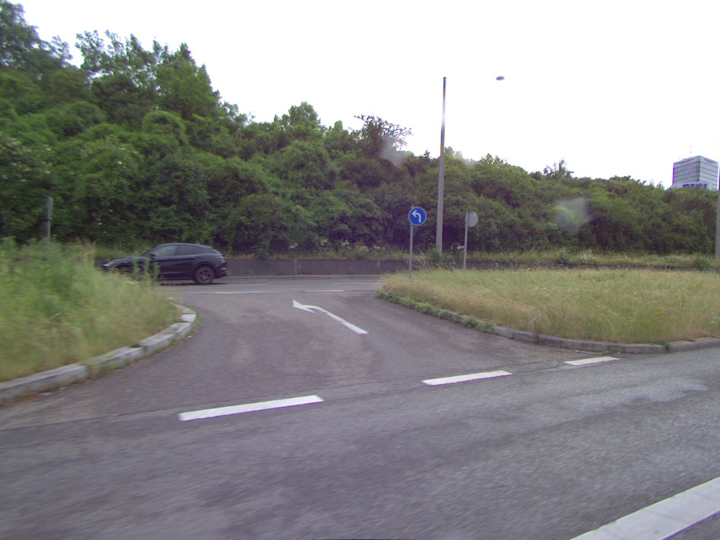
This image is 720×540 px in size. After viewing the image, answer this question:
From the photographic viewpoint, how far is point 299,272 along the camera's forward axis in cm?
2281

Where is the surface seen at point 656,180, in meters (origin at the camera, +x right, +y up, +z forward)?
(36.53, 10.62, 54.28)

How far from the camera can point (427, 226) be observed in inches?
1124

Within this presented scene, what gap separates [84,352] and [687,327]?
1162cm

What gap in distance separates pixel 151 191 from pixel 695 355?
21.7 m

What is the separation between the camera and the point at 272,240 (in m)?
24.5

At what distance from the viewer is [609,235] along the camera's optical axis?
37.4 m

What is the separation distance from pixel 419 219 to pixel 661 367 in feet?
29.7

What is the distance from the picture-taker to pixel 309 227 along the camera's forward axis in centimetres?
2506

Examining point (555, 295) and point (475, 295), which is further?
point (475, 295)

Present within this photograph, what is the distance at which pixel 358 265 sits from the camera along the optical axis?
25192mm

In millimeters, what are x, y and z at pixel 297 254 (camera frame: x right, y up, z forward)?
(-3336, 828, 23880)

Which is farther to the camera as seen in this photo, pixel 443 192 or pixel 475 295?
pixel 443 192

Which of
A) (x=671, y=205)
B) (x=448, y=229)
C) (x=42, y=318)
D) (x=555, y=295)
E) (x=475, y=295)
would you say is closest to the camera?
(x=42, y=318)

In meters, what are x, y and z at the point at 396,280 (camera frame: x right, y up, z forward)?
(1.18, -0.33, 14.29)

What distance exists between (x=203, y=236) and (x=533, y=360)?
19.3 m

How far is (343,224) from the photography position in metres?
25.2

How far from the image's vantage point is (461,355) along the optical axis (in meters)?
7.44

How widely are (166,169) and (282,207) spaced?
6.10m

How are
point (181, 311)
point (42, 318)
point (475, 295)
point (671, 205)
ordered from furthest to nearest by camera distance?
point (671, 205) → point (475, 295) → point (181, 311) → point (42, 318)

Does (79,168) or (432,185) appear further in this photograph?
(432,185)

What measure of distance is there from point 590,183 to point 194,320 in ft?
155

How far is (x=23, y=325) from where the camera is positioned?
5.88 meters
